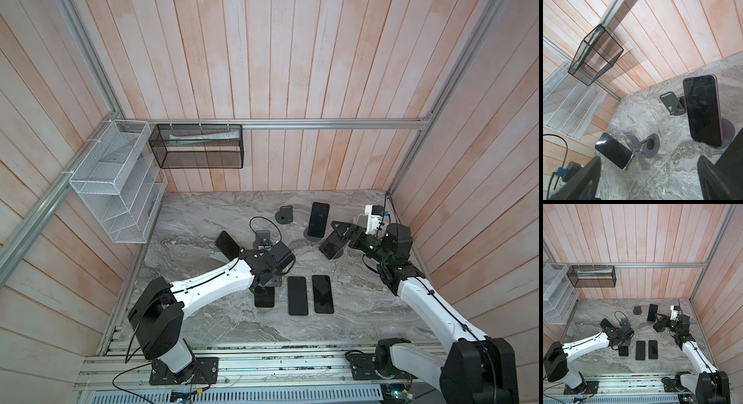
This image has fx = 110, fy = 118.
* **the purple phone located at <702, 110> side-to-side offset from the jaws:** right: 0.119 m
* **the purple stand located at <728, 133> side-to-side offset from the jaws:** right: 0.199 m
